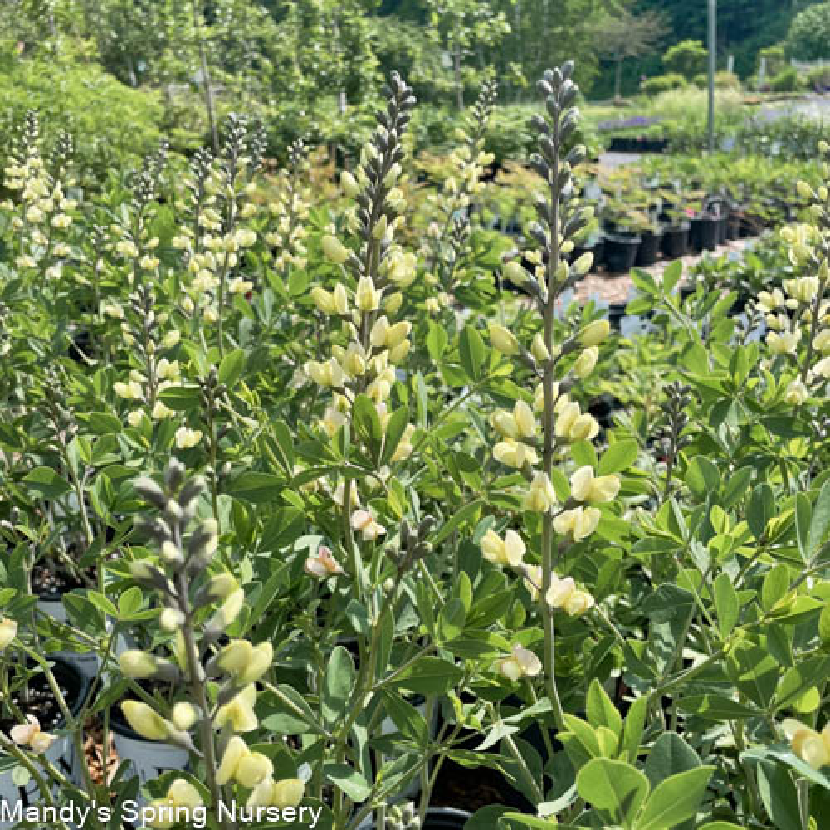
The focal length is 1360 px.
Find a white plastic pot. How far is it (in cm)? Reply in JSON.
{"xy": [70, 656], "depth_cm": 139.8}
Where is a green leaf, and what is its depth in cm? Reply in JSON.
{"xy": [337, 686], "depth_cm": 96.4}
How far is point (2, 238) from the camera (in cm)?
192.9
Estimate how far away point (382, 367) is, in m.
1.011
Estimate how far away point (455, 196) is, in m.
1.656
